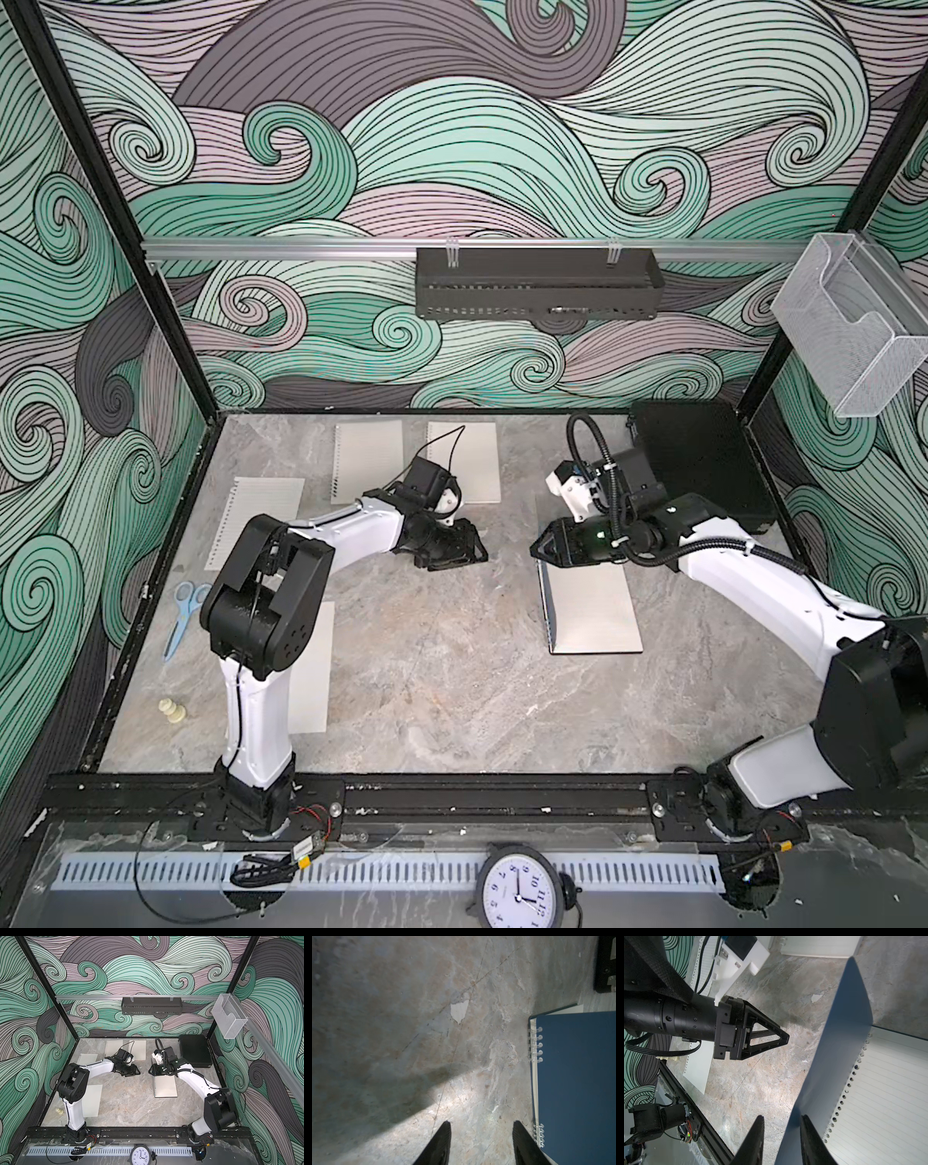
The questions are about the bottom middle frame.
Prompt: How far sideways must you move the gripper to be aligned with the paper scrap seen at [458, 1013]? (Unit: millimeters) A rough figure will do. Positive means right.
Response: -21

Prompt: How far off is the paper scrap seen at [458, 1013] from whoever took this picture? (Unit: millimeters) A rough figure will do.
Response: 112

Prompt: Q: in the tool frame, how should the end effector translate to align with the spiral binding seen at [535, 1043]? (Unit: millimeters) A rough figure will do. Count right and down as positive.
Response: 72, -21

